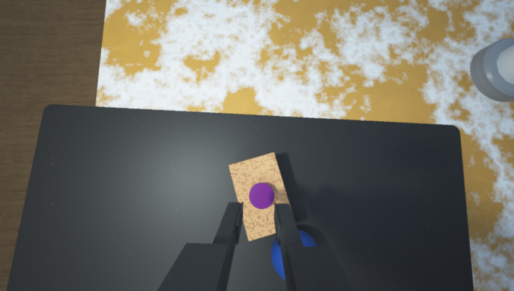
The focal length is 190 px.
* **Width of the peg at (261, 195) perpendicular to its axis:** 3 cm
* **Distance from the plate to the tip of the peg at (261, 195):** 1 cm
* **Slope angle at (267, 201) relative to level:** 0 degrees
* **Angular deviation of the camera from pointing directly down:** 8 degrees
